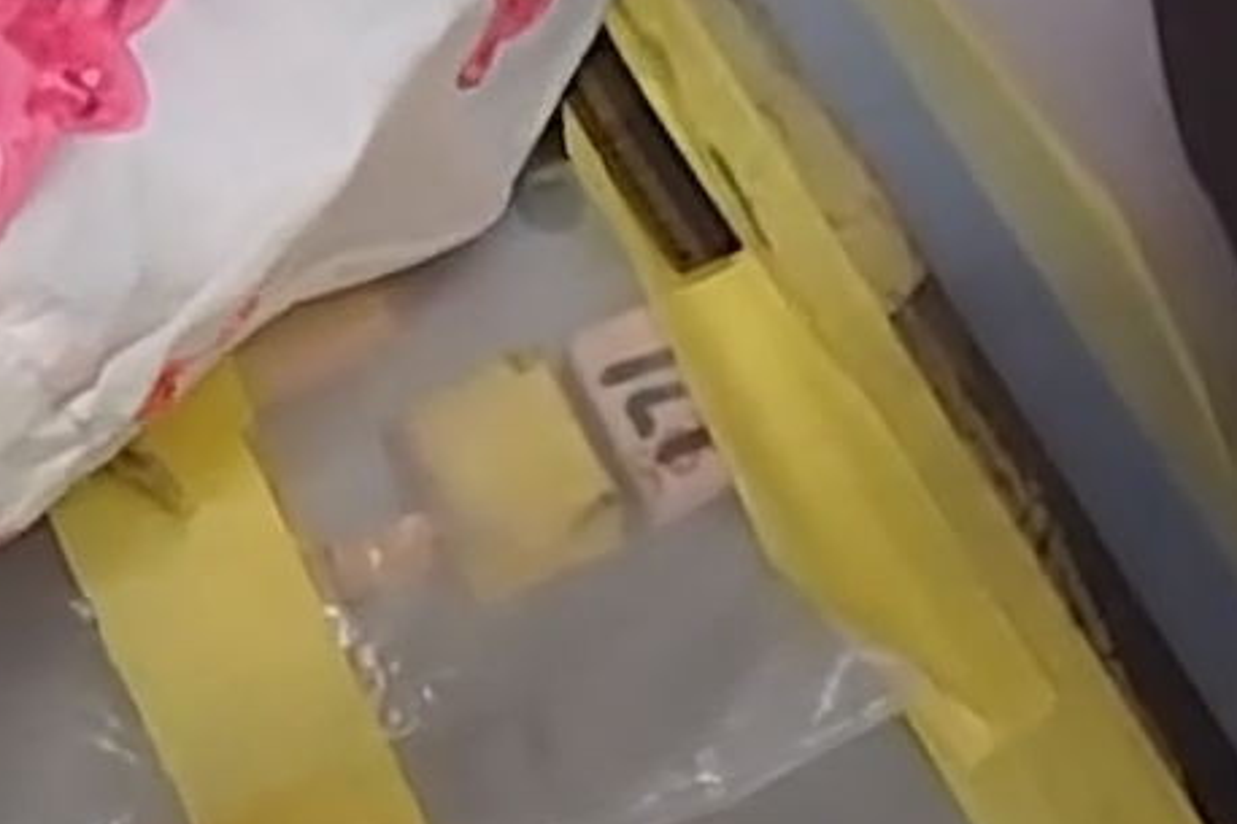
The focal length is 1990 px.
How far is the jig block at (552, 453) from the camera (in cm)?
24.1
